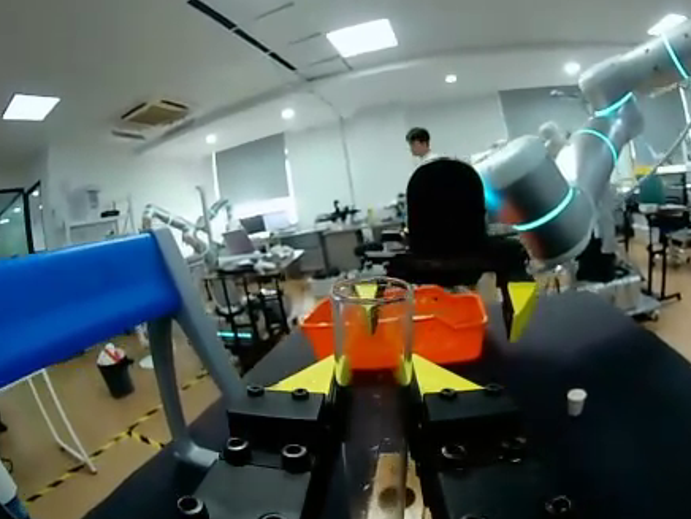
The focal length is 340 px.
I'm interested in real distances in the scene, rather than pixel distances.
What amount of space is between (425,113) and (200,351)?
17.213 feet

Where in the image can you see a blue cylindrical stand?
(21, 311)

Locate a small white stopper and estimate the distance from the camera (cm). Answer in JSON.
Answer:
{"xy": [577, 399], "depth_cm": 27.9}

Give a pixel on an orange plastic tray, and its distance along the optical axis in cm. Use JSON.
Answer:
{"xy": [449, 332], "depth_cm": 46.7}

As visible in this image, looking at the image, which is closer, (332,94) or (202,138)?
(332,94)

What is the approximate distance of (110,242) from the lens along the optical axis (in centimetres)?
21.2

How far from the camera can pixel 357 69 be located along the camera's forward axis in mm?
3417

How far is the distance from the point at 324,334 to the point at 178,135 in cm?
469.6

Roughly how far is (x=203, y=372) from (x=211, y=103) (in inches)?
124.14

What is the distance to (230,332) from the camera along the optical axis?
8.457 ft

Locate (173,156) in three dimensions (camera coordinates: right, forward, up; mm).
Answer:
(-3048, 5157, 1729)

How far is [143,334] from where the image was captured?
301.4 centimetres

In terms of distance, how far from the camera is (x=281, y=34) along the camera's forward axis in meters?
2.408

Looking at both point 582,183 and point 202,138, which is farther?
point 202,138

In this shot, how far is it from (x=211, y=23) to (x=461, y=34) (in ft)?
7.869

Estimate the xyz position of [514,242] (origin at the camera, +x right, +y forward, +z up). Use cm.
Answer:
(13.8, 25.2, 1.3)

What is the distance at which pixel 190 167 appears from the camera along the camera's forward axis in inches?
219.54

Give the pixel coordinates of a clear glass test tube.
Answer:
[377,470]

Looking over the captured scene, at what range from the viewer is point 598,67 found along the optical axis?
1.478 ft

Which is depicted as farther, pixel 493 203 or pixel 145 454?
pixel 145 454

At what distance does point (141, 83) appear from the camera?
8.423ft
